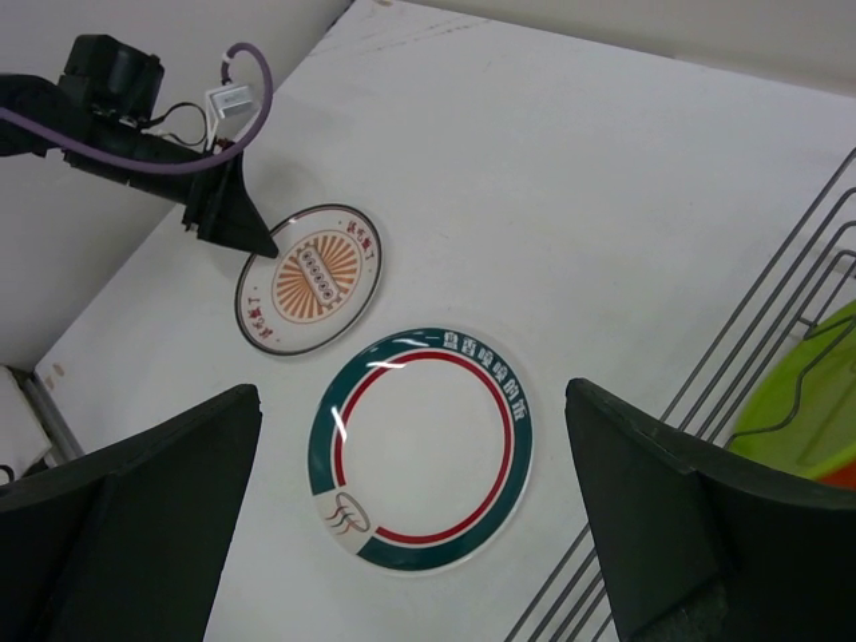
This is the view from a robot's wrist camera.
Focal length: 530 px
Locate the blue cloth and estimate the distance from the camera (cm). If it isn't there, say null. null
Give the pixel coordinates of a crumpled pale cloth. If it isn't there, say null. null
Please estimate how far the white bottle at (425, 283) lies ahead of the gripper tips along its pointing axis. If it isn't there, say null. null
